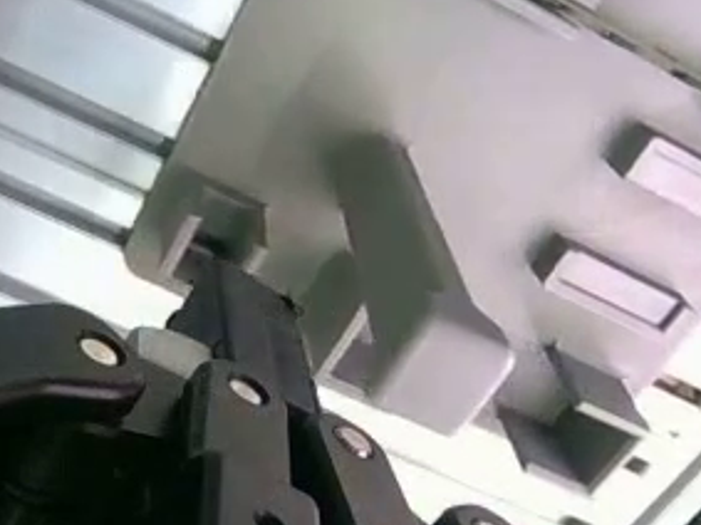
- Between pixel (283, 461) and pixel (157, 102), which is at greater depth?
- pixel (157, 102)
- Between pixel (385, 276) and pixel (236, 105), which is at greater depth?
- pixel (236, 105)
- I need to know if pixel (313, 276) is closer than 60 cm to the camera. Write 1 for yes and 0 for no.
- 1
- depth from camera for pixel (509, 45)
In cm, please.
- about 35.7 cm
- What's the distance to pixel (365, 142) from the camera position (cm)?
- about 36.5 cm
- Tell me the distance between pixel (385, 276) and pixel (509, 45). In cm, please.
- about 11.0 cm
